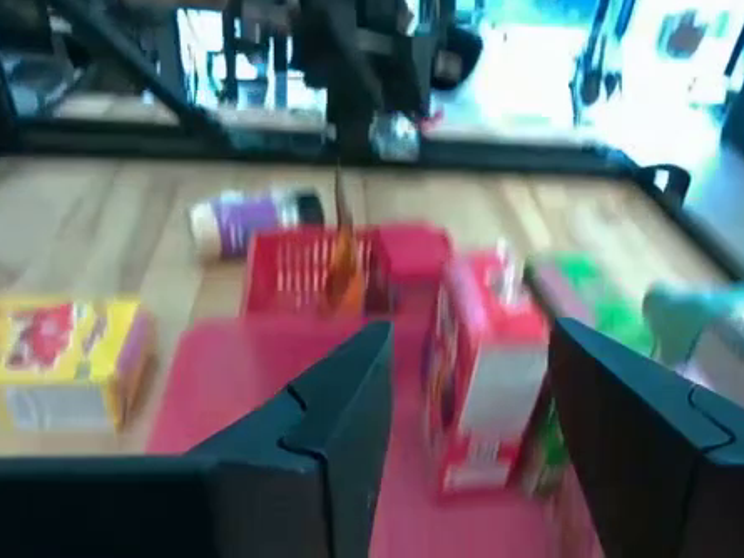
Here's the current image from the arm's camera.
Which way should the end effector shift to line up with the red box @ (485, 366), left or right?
Hmm, right.
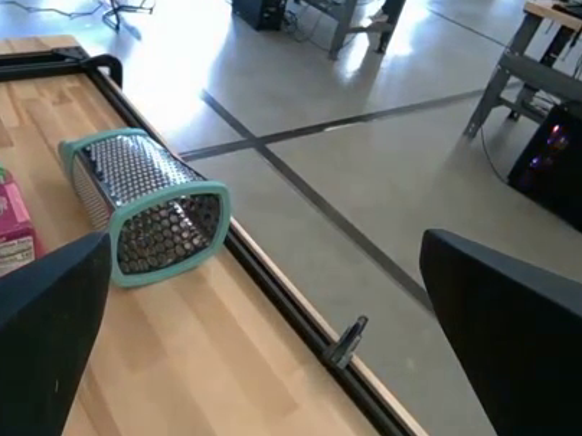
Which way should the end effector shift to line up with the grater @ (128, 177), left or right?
Hmm, left.
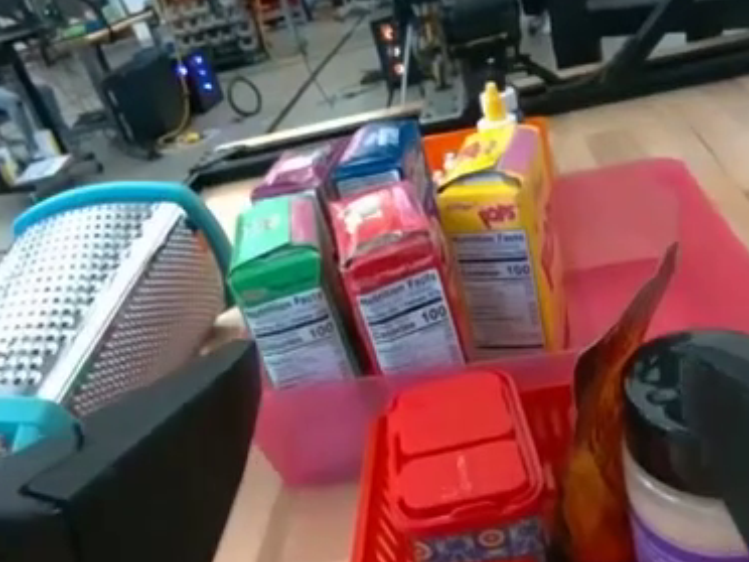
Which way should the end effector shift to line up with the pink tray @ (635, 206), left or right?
Hmm, right.
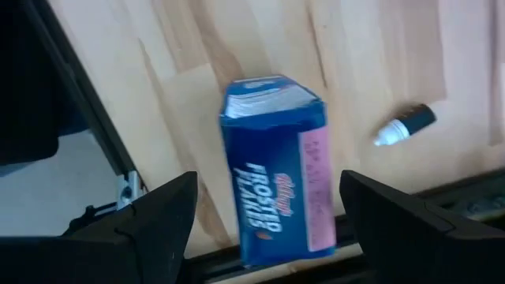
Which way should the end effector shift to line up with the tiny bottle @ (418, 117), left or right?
Hmm, right.
